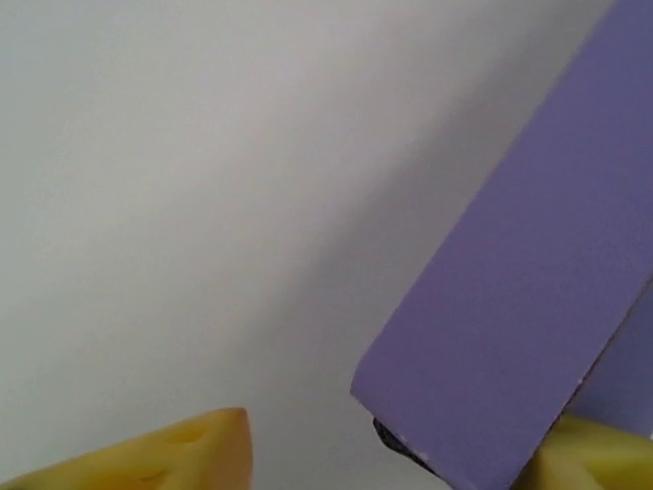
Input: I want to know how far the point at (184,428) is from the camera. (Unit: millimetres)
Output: About 85 millimetres.
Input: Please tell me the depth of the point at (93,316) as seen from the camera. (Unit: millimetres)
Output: About 232 millimetres.
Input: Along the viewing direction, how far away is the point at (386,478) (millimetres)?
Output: About 186 millimetres.
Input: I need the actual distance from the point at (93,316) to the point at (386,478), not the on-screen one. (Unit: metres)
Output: About 0.141 metres.
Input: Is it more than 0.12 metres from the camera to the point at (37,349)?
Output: Yes.
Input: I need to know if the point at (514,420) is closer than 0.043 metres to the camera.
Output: No.
